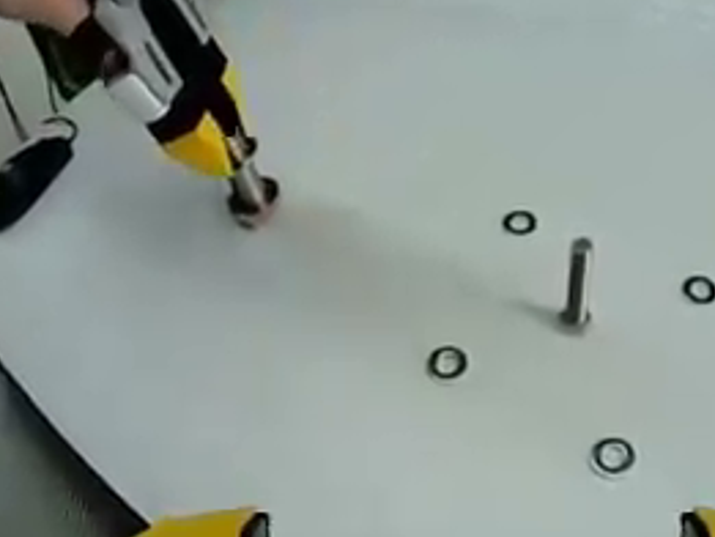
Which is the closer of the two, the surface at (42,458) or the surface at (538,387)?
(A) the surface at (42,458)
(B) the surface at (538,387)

B

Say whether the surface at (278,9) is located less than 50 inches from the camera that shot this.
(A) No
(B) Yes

B

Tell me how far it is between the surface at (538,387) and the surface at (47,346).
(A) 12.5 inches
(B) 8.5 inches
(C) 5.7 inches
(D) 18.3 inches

A

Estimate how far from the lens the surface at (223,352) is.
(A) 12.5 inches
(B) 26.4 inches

A

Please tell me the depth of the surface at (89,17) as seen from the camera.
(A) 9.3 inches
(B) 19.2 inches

A

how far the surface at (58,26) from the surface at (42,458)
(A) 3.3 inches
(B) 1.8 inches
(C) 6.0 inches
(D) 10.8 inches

D

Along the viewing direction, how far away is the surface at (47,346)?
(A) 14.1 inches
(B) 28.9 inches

A

